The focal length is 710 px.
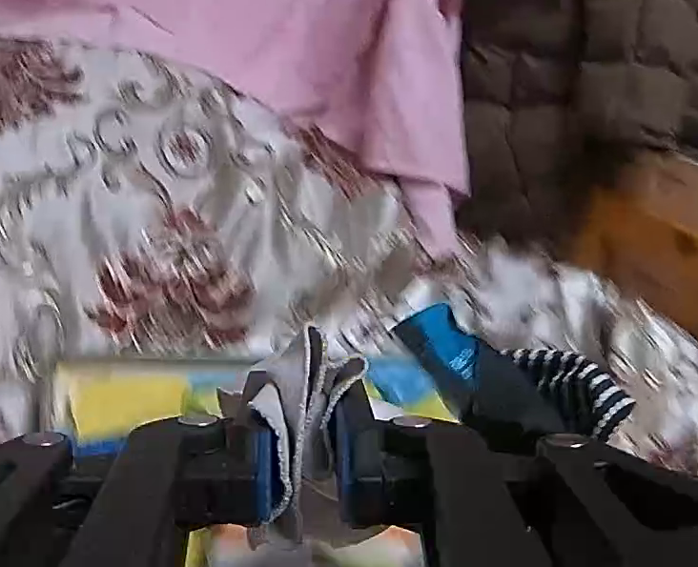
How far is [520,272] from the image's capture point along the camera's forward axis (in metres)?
0.785

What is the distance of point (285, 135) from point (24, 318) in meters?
0.357

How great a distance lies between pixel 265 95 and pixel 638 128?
21.65 inches

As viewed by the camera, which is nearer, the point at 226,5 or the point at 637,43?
the point at 637,43

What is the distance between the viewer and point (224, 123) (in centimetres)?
73.5

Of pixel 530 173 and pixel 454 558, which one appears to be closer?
pixel 454 558

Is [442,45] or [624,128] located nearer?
[624,128]

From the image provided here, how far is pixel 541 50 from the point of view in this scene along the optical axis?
2.831ft

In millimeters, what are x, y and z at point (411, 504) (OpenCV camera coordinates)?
(10, 33, 103)

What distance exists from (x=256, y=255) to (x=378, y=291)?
0.140 metres

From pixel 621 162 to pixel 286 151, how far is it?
16.60 inches

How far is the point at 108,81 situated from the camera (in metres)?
0.701

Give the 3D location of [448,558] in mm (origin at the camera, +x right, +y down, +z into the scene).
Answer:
(10, 29, 70)

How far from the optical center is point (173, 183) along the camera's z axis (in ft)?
2.172

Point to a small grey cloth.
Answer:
[297,411]

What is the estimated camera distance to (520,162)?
2.828 feet

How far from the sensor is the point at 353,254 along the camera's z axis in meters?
0.731

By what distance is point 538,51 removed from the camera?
0.865m
